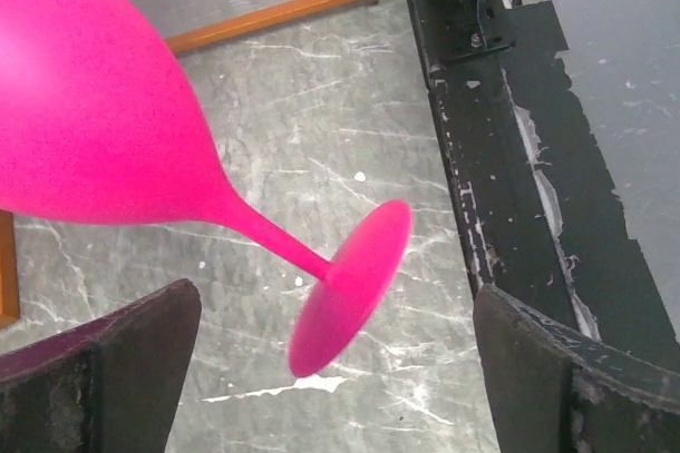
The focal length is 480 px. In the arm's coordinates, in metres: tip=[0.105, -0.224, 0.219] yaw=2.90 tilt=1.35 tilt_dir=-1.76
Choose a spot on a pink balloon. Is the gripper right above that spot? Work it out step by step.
Pink balloon: at (42, 111)
Spot straight below the gripper: (345, 304)
Error right in the picture ≈ -0.059 m
Error up in the picture ≈ 0.030 m
Picture right, in the arm's axes = (cos(yaw), sin(yaw)) = (cos(2.90), sin(2.90)) = (-0.971, 0.239)
Picture up, in the arm's axes = (-sin(yaw), cos(yaw)) = (-0.239, -0.971)
Move = error right × picture right + error up × picture up = -0.059 × (-0.971, 0.239) + 0.030 × (-0.239, -0.971) = (0.050, -0.043) m
Target = tip + move = (0.105, -0.224) + (0.050, -0.043) = (0.155, -0.267) m
Distance to move = √(0.050² + (-0.043)²) = 0.066 m
Lined up (within 0.02 m)? 0.066 ≥ 0.02, so no
